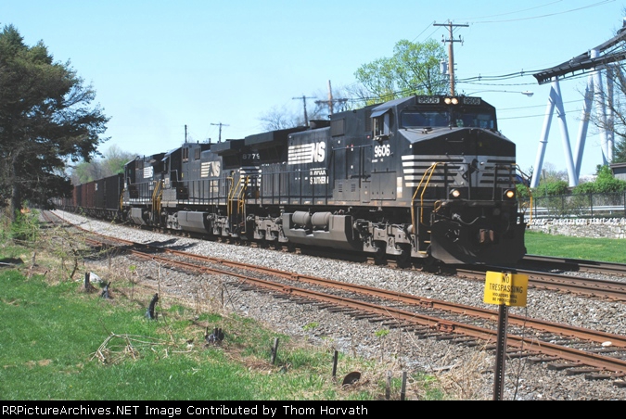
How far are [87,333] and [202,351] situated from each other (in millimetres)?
1953

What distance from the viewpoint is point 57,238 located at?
50.4 feet

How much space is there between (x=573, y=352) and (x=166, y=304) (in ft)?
22.8

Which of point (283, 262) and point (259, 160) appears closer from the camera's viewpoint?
point (283, 262)

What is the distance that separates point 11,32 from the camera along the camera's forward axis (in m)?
36.4

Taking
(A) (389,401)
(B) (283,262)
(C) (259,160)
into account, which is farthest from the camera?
(C) (259,160)

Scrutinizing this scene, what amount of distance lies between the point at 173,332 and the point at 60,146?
24.3 metres

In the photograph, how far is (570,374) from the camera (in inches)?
269

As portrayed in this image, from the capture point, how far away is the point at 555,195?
40.2 metres

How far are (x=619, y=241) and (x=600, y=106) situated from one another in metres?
7.95

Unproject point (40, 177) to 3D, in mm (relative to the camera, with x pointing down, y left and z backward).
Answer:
(-1354, 11541, -26594)

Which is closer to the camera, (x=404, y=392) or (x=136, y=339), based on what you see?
(x=404, y=392)

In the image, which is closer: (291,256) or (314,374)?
(314,374)

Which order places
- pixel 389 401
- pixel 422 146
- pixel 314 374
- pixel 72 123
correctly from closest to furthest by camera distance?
pixel 389 401 → pixel 314 374 → pixel 422 146 → pixel 72 123

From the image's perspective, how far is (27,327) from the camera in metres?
9.17

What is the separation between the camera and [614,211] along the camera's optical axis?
32.2 metres

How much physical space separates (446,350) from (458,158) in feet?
22.7

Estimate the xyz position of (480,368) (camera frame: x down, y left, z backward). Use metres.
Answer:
(1.78, -1.88, -7.03)

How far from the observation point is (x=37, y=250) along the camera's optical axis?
1709 centimetres

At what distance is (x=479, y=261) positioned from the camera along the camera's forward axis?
13914mm

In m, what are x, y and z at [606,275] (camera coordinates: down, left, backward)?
(1.51, -6.68, -14.32)

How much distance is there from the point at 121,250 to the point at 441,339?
645 inches

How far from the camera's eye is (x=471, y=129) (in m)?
14.2
